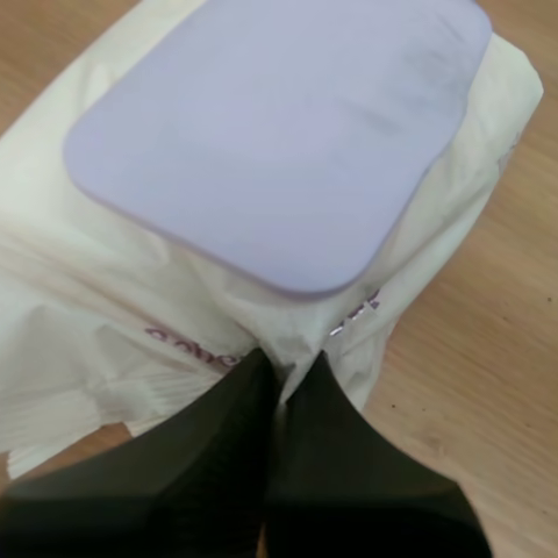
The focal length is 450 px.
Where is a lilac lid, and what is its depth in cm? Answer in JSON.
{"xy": [276, 134], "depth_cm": 10.4}
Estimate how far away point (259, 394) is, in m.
0.097
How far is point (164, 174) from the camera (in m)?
0.097
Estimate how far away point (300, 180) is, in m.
0.100
